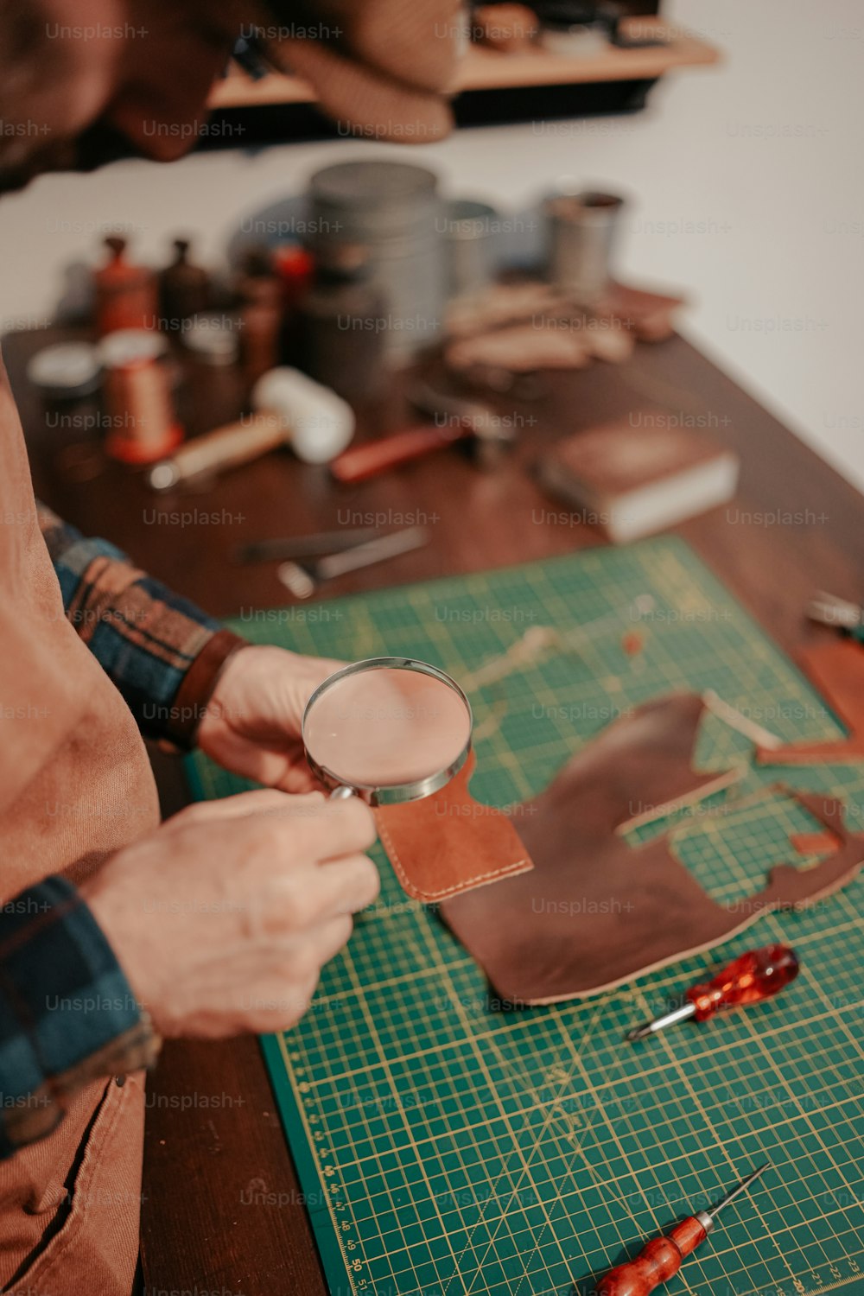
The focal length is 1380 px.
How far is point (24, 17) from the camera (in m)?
0.61
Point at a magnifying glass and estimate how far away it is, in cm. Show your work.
Pixel: (388, 730)
Edge pixels: (303, 740), (470, 721)
Size in pixels = √((470 − 303)² + (740 − 721)²) = 168 px
Real size ≈ 10.4 cm
Depth = focal length × real size / size in pixels = 1380 × 10.4 / 168 = 85.4 cm
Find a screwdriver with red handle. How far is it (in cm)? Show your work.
Pixel: (731, 987)
Edge pixels: (625, 1038), (797, 956)
Size in pixels = √((797 − 625)² + (1038 − 956)²) = 191 px
Real size ≈ 12.2 cm
Depth = focal length × real size / size in pixels = 1380 × 12.2 / 191 = 88.1 cm
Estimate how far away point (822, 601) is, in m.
1.19
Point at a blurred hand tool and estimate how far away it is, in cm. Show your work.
Pixel: (267, 430)
Edge pixels: (148, 474), (345, 402)
Size in pixels = √((345 − 148)² + (474 − 402)²) = 210 px
Real size ≈ 20.4 cm
Depth = focal length × real size / size in pixels = 1380 × 20.4 / 210 = 134.1 cm
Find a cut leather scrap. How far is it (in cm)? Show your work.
Pixel: (449, 841)
Edge pixels: (378, 835), (524, 848)
Size in pixels = √((524 − 378)² + (848 − 835)²) = 147 px
Real size ≈ 9.0 cm
Depth = focal length × real size / size in pixels = 1380 × 9.0 / 147 = 84.5 cm
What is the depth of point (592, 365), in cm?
151.9
